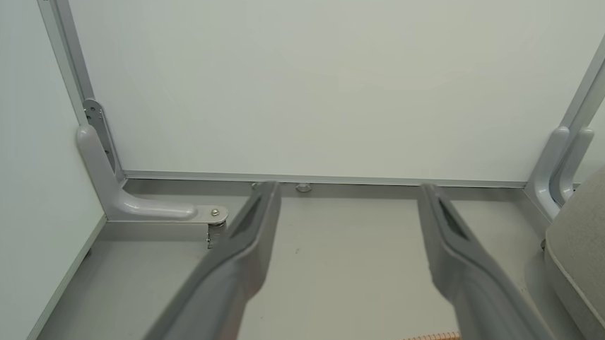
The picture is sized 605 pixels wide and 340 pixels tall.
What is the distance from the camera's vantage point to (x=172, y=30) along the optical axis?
678 millimetres

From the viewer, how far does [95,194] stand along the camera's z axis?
2.167 ft

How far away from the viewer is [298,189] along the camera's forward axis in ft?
2.896

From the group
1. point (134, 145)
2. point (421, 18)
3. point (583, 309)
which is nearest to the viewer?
point (583, 309)

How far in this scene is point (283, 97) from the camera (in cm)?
74.6

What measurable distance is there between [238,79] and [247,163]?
200 mm

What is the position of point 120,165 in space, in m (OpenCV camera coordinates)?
(-0.417, -0.009, 0.849)

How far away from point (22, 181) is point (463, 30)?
0.749m

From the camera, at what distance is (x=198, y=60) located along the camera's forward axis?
27.91 inches

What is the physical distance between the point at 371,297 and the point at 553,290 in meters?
0.357

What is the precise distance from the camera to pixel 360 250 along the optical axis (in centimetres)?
71.4

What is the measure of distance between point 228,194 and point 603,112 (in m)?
0.903

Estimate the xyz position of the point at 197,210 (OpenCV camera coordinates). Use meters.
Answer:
(-0.213, 0.084, 0.737)

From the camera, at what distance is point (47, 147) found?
1.747ft

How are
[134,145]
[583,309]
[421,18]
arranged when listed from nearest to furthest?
1. [583,309]
2. [421,18]
3. [134,145]

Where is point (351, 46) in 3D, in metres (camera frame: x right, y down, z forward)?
(0.095, -0.235, 0.683)

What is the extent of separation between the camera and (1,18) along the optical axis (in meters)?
0.454

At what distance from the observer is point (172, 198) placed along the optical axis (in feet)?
2.776

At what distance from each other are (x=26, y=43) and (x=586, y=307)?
2.947ft

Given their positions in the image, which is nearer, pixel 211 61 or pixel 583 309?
pixel 583 309

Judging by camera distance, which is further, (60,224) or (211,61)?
(211,61)

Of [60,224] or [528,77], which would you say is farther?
[528,77]

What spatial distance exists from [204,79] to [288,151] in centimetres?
23.0
